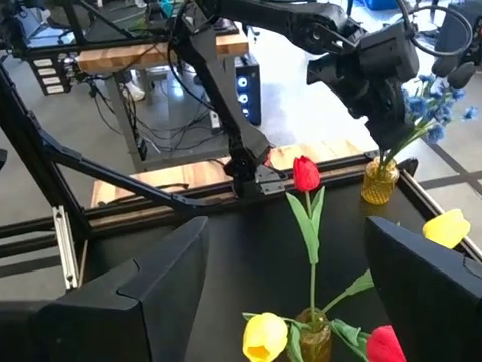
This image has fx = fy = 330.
Question: If a depth map placed the red tulip at (306, 170) at the distance where the yellow tulip at (266, 328) really is, would the mapped distance for the red tulip at (306, 170) be too low or too high?
Answer: Too low.

Question: To push the red tulip at (306, 170) away from the gripper, which side of it should your hand go on, right or left, as seen from the camera?
Answer: Left.

Question: Flicking between left and right images of a stereo camera here, which would appear to jump more: the yellow tulip at (266, 328) or the red tulip at (306, 170)?
Answer: The yellow tulip.

